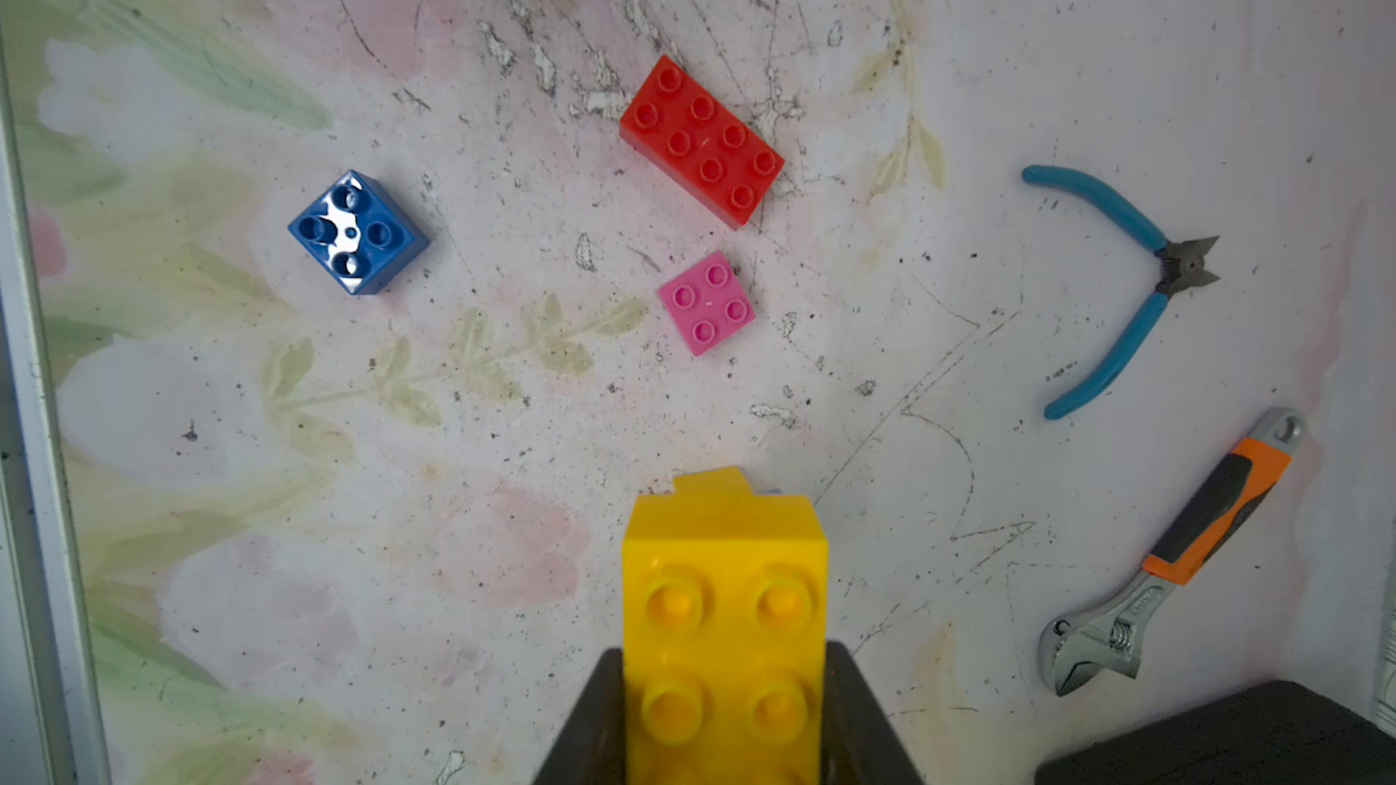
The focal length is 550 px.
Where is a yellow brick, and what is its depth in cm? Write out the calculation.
Location: (724, 551)
Edges: (624, 665), (823, 665)
Span in the image = 823 - 624 = 199 px
Real span: about 3.1 cm
Depth = focal length * real span / span in the image = 550 * 3.1 / 199 = 8.6 cm
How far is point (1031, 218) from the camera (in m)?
0.274
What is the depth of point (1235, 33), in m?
0.281
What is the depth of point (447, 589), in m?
0.245
